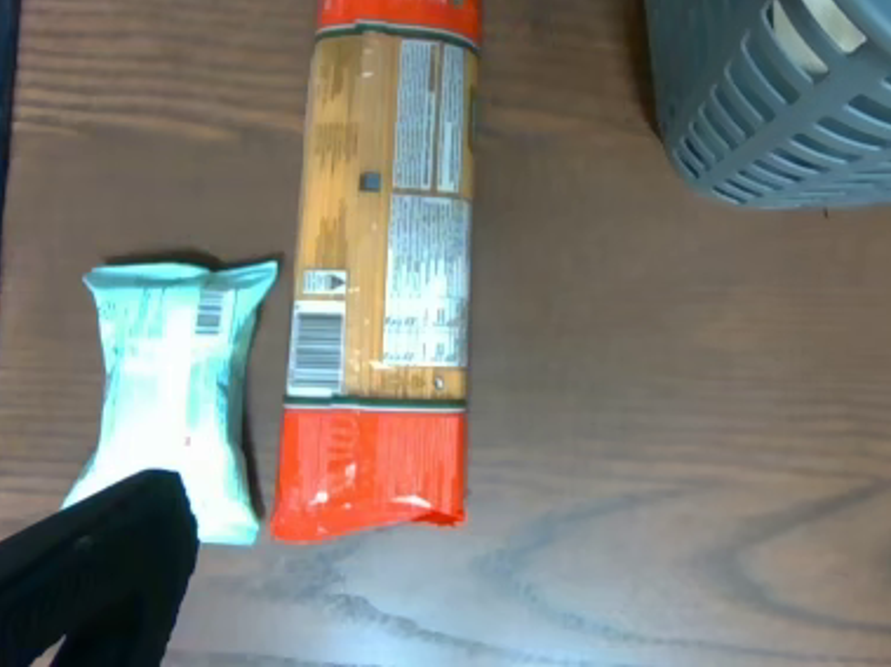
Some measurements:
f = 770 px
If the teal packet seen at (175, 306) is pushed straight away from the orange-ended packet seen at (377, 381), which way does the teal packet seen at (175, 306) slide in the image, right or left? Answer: left
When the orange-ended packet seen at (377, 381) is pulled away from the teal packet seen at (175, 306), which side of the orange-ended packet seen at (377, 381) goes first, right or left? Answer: right
